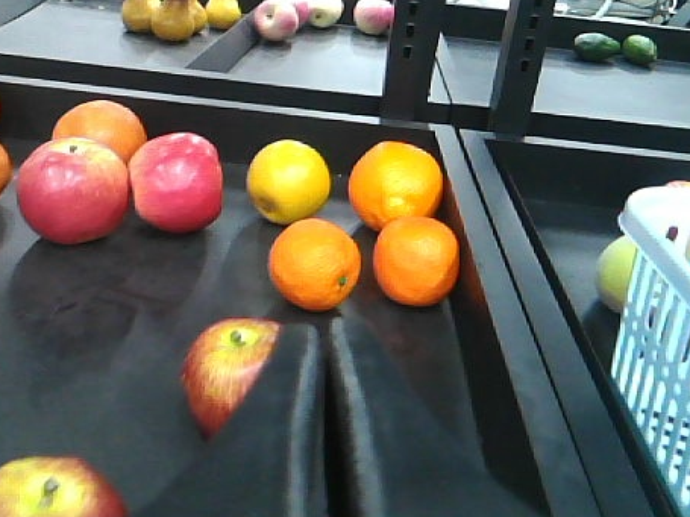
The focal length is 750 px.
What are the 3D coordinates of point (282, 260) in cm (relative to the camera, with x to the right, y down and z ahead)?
(-5.0, 0.1, 59.8)

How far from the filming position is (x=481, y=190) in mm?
726

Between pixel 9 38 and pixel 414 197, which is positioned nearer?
pixel 414 197

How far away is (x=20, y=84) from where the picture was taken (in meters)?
0.843

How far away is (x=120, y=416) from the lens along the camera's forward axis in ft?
1.621

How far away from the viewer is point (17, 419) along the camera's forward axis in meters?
0.481

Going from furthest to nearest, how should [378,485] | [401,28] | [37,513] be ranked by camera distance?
[401,28] > [37,513] > [378,485]

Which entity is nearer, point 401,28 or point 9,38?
point 401,28

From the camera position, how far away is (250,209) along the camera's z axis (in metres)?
0.781

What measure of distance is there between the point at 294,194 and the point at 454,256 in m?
0.176

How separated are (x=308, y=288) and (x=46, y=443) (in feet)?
0.711

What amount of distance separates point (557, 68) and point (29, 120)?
3.257ft

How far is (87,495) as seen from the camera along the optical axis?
0.342 m

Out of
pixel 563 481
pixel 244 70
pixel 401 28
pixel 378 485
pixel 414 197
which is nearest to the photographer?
pixel 378 485

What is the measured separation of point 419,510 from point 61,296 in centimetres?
57.9

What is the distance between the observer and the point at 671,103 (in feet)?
4.306

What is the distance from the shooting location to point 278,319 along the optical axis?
61.0 cm

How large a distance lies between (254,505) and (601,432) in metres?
0.398

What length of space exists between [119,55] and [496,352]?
3.105ft

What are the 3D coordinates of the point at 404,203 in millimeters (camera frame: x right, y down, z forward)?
(56, -52, 717)

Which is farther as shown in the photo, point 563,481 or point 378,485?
point 563,481

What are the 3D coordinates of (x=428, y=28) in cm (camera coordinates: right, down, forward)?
(9.6, -26.4, 84.3)

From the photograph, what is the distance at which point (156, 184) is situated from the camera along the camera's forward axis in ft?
2.159
